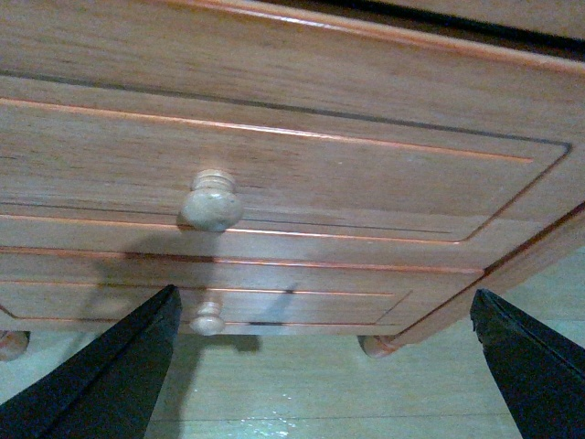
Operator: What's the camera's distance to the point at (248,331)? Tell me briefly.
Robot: Somewhere near 0.323 metres.
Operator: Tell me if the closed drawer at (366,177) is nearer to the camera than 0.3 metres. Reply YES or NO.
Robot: YES
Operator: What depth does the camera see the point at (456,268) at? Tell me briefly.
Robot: Approximately 0.233 metres.
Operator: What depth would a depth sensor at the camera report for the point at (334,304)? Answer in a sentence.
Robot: The point at (334,304) sits about 0.272 metres away.
